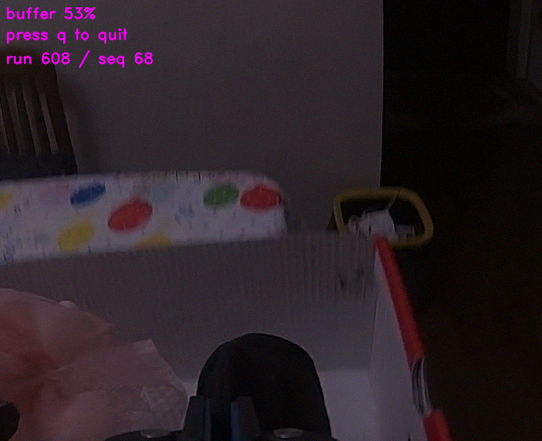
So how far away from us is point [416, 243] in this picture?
120.5 cm.
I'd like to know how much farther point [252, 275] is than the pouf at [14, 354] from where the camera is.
10.2 cm.
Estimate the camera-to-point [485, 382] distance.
118.9 cm.
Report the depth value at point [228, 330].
31.7 cm.
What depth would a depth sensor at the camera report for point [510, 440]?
104.6 cm.
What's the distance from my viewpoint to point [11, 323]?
20.0 cm.
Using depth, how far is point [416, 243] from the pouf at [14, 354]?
110.0 cm.
